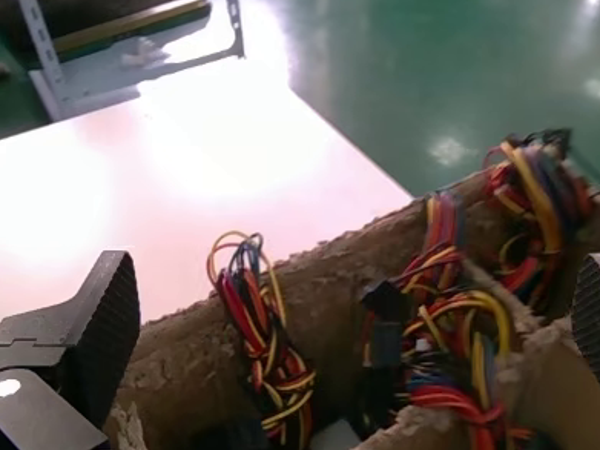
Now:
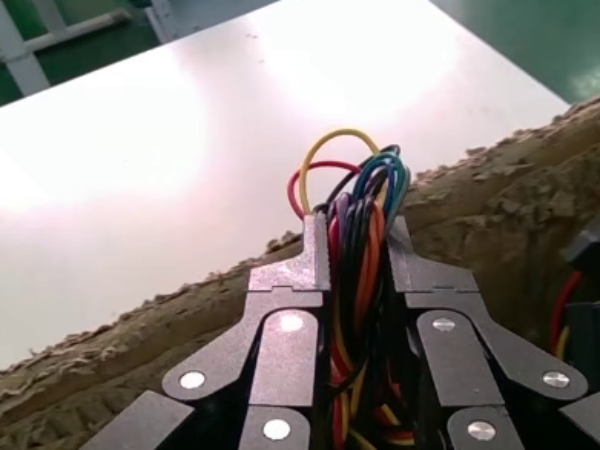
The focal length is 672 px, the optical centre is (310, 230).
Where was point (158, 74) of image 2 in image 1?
[61, 148]
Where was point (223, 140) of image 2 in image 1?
[126, 207]
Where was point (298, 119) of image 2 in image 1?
[191, 191]
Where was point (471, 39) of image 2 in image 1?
[331, 132]
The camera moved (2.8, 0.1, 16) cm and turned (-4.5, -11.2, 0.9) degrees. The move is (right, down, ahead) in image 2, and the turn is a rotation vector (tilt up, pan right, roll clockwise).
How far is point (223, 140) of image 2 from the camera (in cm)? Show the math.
Match in image 1: (126, 207)
Lens distortion: small
With the camera's turn undone = (126, 207) rotated by (4.5, 11.2, -0.9) degrees = (260, 157)
Parallax in x = 260 - 223 = 37 px
Pixels from centre = 260 - 310 = -50 px
Depth = (focal length · move right - pixels from centre · move ahead) / parallax = (672 · 2.8 - (-50) · 16) / 37 = (1881.6 - (-800)) / 37 = 2681.6 / 37 = 72.5 cm
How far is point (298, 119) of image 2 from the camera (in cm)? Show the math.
Match in image 1: (191, 191)
Lens distortion: small
With the camera's turn undone = (191, 191) rotated by (4.5, 11.2, -0.9) degrees = (322, 139)
Parallax in x = 322 - 298 = 24 px
Pixels from centre = 322 - 310 = 12 px
Depth = (focal length · move right - pixels from centre · move ahead) / parallax = (672 · 2.8 - 12 · 16) / 24 = (1881.6 - 192) / 24 = 1689.6 / 24 = 70.4 cm
